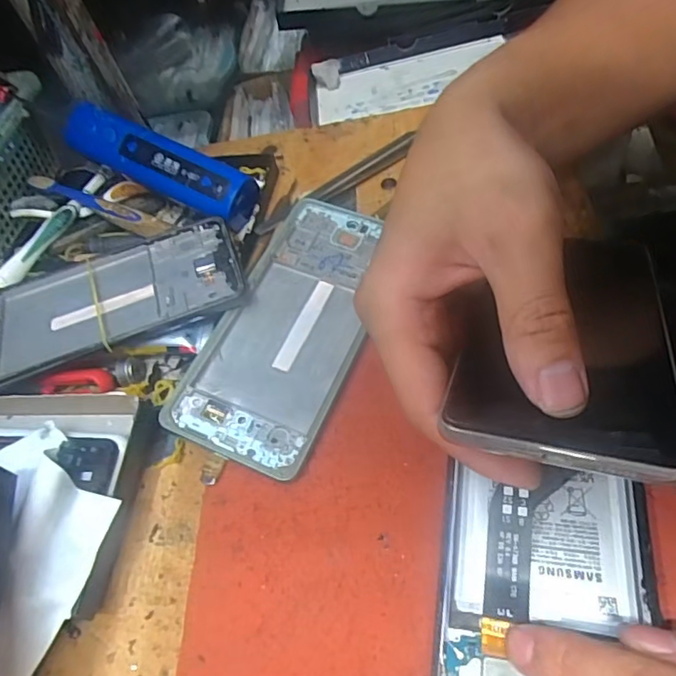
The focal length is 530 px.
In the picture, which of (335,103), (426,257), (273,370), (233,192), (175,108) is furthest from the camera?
(175,108)

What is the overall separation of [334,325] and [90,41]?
246 millimetres

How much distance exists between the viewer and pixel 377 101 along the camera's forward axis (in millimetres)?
454

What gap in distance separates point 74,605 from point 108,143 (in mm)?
269

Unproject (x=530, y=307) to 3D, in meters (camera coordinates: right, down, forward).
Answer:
(0.062, -0.010, 0.172)

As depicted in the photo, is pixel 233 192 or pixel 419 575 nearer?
pixel 419 575

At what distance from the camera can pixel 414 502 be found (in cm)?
23.3

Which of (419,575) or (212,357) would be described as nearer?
(419,575)

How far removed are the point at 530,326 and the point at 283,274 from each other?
164mm

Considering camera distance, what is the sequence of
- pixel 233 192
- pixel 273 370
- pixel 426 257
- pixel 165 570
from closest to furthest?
pixel 426 257
pixel 165 570
pixel 273 370
pixel 233 192

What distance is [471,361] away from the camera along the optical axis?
0.215m

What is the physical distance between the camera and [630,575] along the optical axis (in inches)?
7.58

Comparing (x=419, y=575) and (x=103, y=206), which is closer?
(x=419, y=575)

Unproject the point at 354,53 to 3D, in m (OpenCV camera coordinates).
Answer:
(0.015, -0.256, 0.479)

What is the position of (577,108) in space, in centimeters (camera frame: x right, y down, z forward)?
(10.7, -10.3, 23.8)

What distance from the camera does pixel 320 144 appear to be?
399 millimetres

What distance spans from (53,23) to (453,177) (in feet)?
0.933

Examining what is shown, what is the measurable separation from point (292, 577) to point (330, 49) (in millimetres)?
444

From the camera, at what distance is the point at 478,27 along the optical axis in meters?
0.462

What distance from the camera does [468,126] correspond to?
0.195 m

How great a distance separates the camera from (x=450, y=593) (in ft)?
0.662

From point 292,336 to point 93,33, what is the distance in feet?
0.797

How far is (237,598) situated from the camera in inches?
8.80
